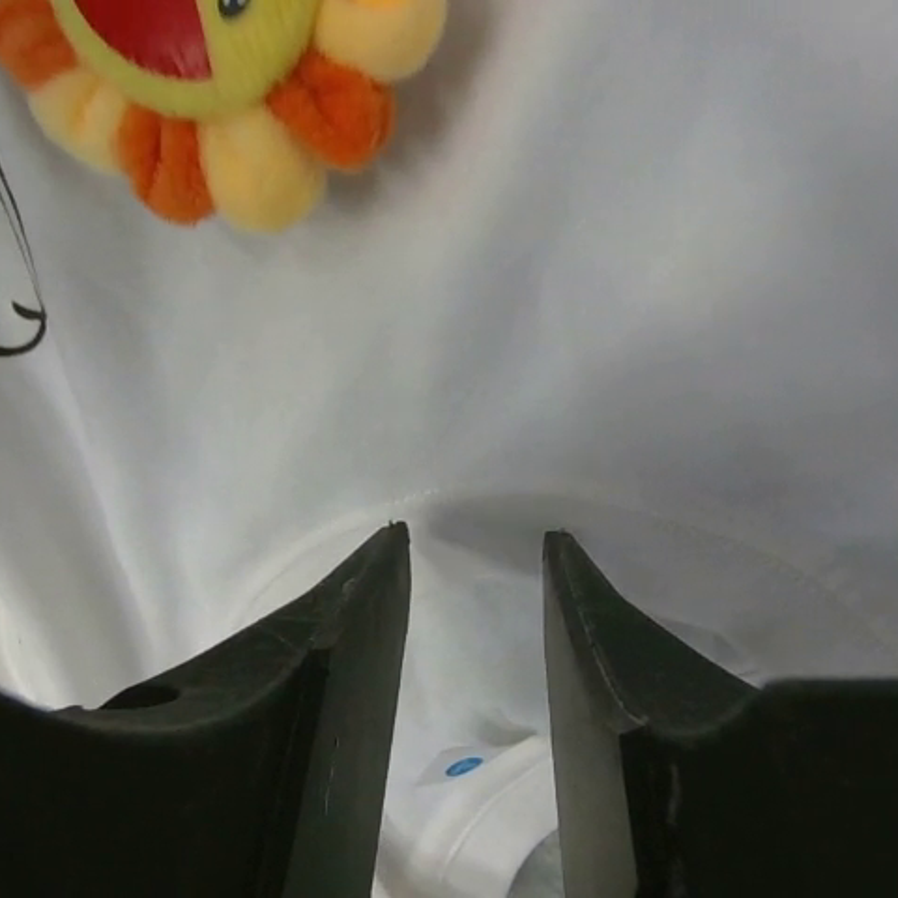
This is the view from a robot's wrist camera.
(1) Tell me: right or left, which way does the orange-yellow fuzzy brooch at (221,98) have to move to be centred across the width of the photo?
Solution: Right.
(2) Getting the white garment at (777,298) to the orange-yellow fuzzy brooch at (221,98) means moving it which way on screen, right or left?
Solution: Left.
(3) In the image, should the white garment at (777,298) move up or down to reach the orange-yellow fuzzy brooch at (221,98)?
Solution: Up.
